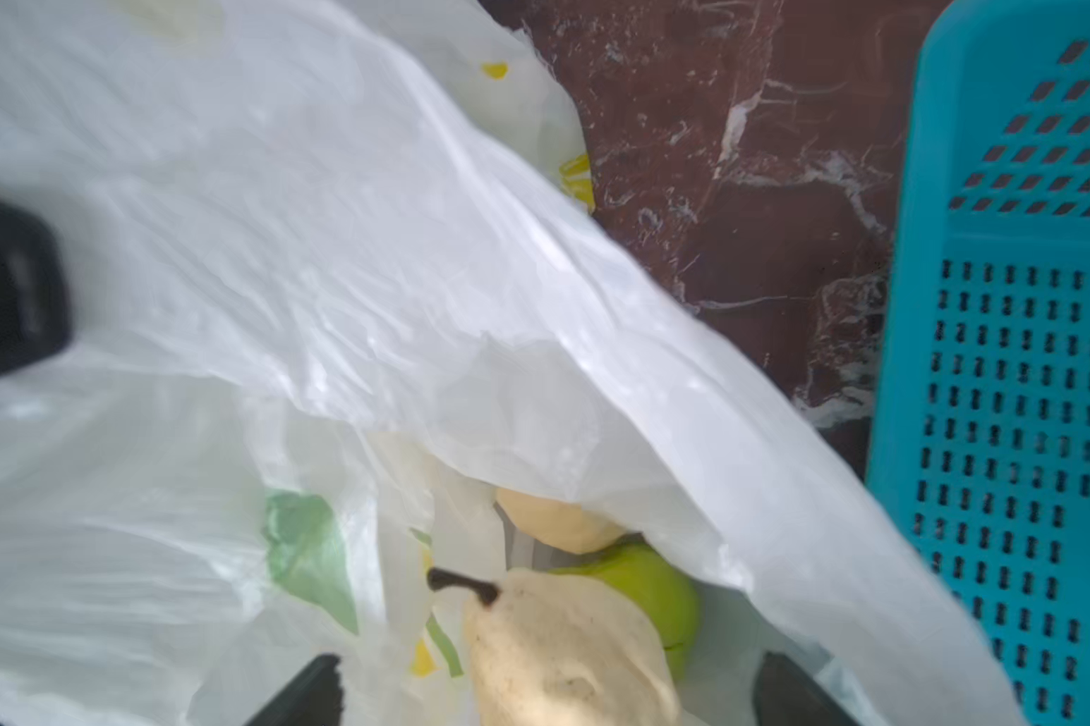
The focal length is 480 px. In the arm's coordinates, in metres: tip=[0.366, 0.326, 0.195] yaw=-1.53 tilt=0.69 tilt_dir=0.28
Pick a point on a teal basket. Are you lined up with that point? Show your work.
Teal basket: at (1055, 454)
Where the gripper would land if it went straight down: (612, 575)
Gap right in the image ≈ 0.208 m
Gap up in the image ≈ 0.057 m
Image right, in the arm's axes = (cos(yaw), sin(yaw)) = (cos(-1.53), sin(-1.53)) = (0.041, -0.999)
Image up, in the arm's axes = (-sin(yaw), cos(yaw)) = (0.999, 0.041)
Move = gap right × image right + gap up × image up = 0.208 × (0.041, -0.999) + 0.057 × (0.999, 0.041) = (0.065, -0.205) m
New position = tip + move = (0.366, 0.326) + (0.065, -0.205) = (0.431, 0.121) m
Distance to move = √(0.065² + (-0.205)²) = 0.215 m
Lined up (within 0.02 m)? 0.215 ≥ 0.02, so no
